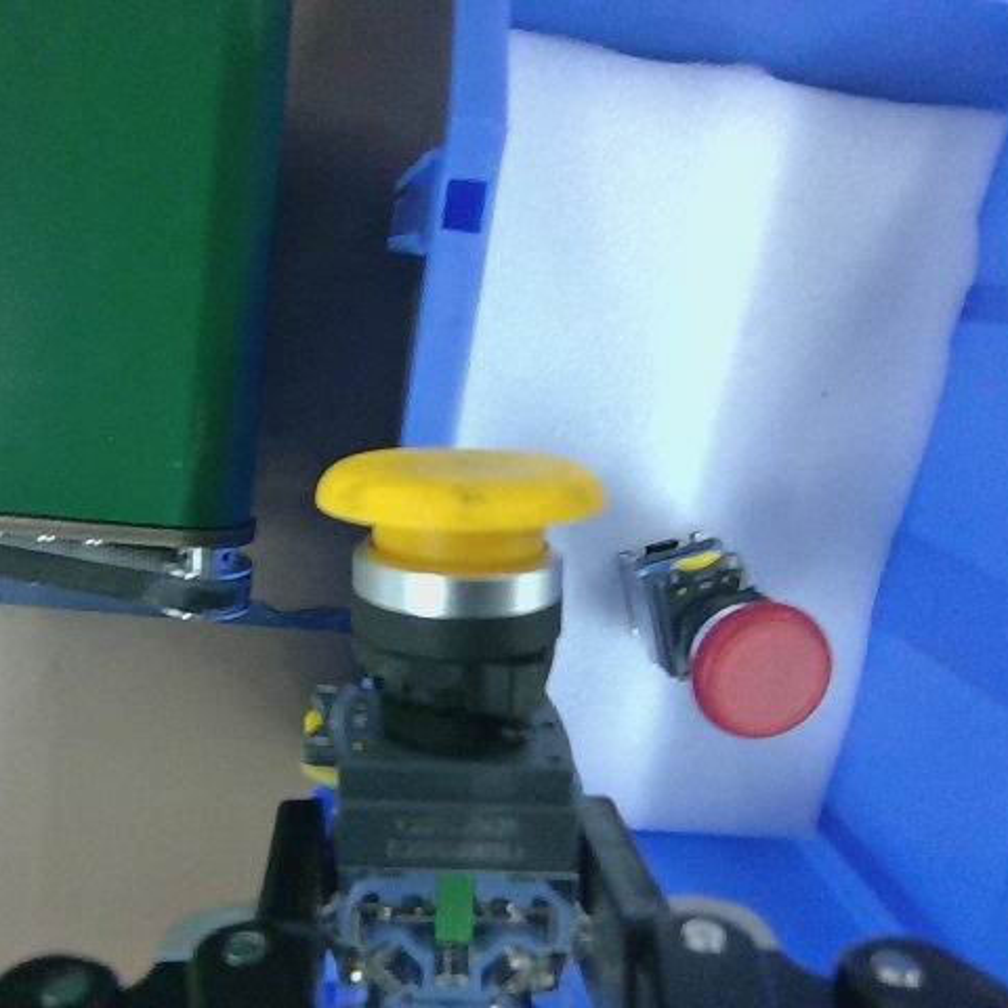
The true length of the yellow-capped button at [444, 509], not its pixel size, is 0.04 meters.
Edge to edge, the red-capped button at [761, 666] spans 0.04 meters.
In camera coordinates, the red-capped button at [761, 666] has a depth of 0.26 meters.
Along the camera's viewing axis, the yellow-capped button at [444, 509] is 0.13 meters out.
